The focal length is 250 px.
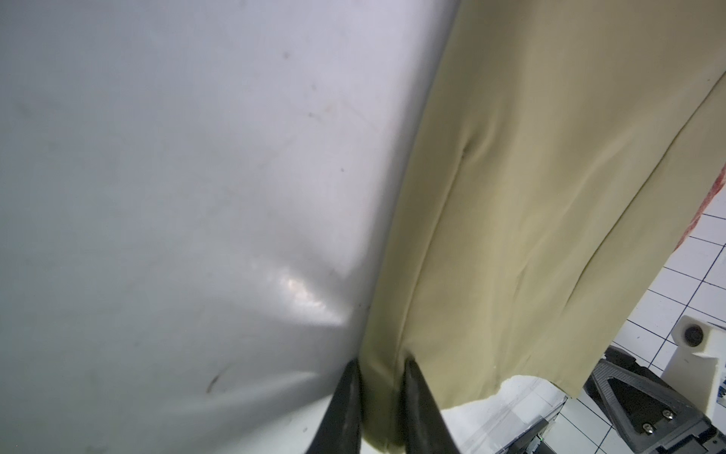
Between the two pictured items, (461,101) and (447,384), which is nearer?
(461,101)

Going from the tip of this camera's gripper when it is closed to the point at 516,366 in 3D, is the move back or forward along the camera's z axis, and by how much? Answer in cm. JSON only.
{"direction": "forward", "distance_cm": 9.7}

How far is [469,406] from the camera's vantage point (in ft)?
0.596

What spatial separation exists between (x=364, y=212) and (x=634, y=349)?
2.794 feet

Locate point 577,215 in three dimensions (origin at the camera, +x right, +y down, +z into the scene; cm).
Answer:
(10.6, -0.6, 13.3)

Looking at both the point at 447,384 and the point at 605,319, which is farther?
the point at 605,319

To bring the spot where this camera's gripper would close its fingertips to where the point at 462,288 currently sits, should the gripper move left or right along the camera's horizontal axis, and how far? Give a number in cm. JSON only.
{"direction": "right", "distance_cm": 3.5}

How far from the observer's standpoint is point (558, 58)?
0.075 metres

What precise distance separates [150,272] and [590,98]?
14.1 centimetres

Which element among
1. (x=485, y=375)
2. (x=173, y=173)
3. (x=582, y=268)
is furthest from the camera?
(x=582, y=268)

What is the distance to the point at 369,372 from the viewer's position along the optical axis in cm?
8.8

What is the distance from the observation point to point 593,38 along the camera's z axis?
81 millimetres

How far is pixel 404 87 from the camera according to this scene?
0.207ft

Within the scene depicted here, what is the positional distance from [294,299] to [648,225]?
0.939ft

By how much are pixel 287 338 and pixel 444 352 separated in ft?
0.230

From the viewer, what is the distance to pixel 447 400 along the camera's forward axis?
0.135m

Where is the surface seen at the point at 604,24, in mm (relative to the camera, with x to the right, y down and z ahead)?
(74, -61, 81)

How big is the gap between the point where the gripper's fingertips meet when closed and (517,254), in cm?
7.7

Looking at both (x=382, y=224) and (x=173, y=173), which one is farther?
(x=382, y=224)

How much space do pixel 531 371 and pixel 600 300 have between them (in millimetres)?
87

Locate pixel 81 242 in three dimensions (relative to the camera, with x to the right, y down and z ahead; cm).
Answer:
(-4.8, 0.2, 4.2)

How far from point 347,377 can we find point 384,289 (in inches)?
1.16

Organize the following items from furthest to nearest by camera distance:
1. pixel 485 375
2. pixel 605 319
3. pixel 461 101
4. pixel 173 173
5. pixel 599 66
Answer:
pixel 605 319 > pixel 485 375 > pixel 599 66 > pixel 461 101 > pixel 173 173

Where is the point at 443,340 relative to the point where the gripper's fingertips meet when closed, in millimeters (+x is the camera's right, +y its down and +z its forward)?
(29, -6, 12)

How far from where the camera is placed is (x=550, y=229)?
0.397 ft

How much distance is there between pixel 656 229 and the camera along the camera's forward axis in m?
0.218

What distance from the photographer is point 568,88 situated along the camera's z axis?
8.4 centimetres
